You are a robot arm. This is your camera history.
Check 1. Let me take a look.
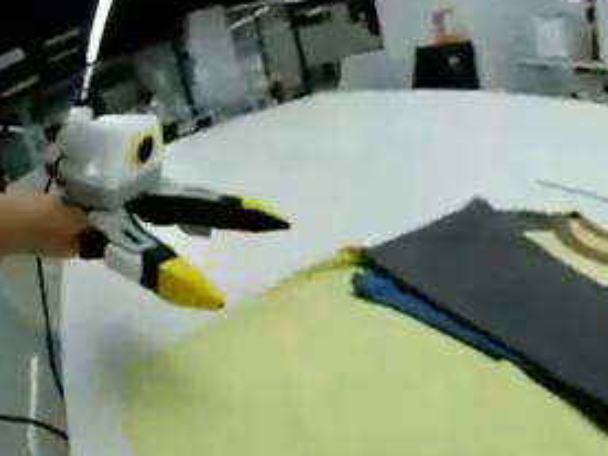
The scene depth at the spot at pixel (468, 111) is 103.5 cm.
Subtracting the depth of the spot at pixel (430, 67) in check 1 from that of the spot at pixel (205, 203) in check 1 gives -236.2 cm.
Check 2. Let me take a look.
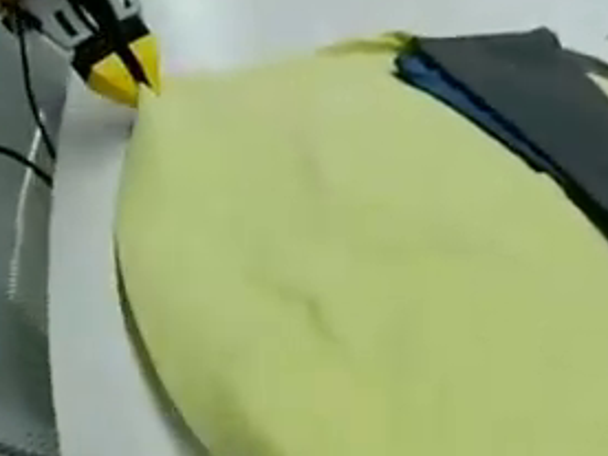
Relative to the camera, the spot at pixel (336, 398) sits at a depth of 14.9 cm.
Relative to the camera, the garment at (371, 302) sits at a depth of 18.1 cm.
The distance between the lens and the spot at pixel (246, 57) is 39.4 cm.
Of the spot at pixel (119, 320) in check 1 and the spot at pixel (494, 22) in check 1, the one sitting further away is the spot at pixel (494, 22) in check 1.
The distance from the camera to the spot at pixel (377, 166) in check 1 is 72.5 cm.
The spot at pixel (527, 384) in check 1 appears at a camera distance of 23.1 cm.
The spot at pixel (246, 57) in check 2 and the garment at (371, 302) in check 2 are 29.1 cm apart.
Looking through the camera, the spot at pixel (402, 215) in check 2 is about 21.5 cm away.
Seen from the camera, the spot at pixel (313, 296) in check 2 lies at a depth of 18.6 cm.
